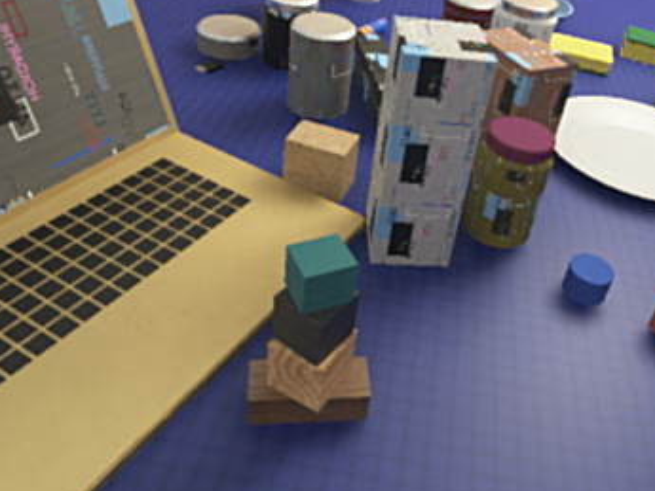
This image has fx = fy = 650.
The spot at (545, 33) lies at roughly 77.5 centimetres from the camera.
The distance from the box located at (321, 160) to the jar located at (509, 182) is 18.2 centimetres.
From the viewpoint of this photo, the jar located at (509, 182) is 56.2 centimetres away.
